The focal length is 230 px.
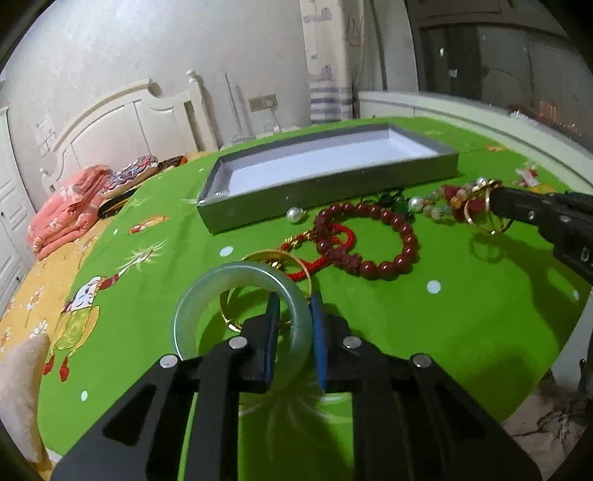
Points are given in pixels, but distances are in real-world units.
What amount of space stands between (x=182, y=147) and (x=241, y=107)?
452 millimetres

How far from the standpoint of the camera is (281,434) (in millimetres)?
78

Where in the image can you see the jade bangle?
(237, 281)

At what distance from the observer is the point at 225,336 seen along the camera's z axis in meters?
0.13

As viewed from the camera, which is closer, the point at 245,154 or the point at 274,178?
the point at 274,178

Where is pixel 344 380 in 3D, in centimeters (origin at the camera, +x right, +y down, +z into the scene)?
(1.6, 4.4, 6.3)

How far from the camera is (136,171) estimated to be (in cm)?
88.6

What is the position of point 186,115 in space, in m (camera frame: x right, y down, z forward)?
(-0.667, -0.781, 1.120)

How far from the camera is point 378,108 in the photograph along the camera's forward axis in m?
0.74

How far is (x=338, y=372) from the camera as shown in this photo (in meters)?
0.07

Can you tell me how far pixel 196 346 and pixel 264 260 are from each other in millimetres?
78

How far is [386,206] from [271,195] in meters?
0.10

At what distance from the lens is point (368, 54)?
0.73m

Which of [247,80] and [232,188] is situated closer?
[232,188]

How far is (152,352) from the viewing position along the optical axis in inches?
4.74

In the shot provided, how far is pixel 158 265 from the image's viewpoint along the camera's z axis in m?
0.19

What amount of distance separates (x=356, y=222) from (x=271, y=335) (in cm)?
12.9
